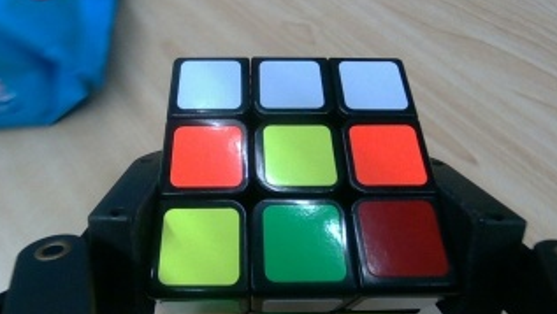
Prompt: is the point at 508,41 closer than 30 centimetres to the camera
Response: yes

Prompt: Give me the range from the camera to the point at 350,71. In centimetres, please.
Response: approx. 8.5 centimetres

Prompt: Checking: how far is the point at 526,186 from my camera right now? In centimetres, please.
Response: approx. 15.9 centimetres

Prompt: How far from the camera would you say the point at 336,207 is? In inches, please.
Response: approx. 2.7 inches

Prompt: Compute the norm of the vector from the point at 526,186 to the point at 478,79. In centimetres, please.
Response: approx. 5.6 centimetres

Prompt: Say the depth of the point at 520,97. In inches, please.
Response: approx. 7.2 inches

